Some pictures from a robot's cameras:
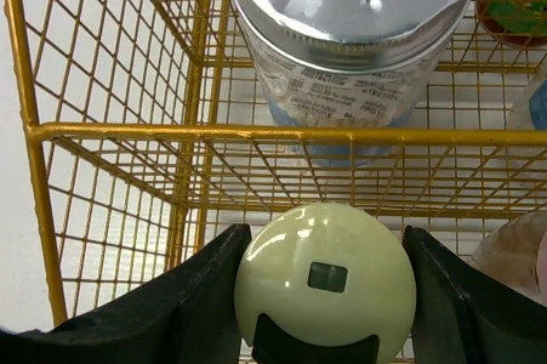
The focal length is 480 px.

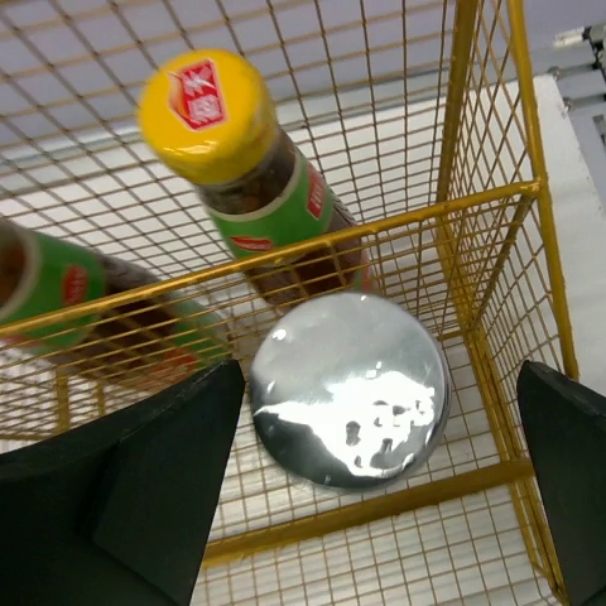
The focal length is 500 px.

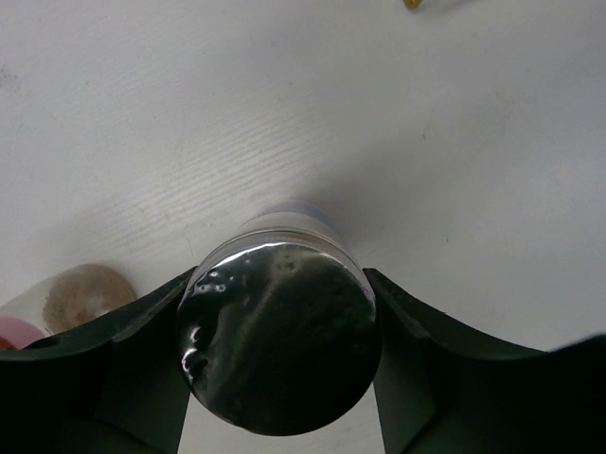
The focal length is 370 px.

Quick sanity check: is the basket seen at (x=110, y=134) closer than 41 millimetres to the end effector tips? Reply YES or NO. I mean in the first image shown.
NO
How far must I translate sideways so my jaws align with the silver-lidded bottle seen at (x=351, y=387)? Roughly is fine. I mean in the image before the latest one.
7 millimetres left
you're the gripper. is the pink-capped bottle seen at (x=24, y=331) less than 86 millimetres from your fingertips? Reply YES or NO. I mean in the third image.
NO
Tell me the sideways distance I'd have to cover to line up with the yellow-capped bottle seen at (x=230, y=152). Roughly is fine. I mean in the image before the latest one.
34 millimetres left
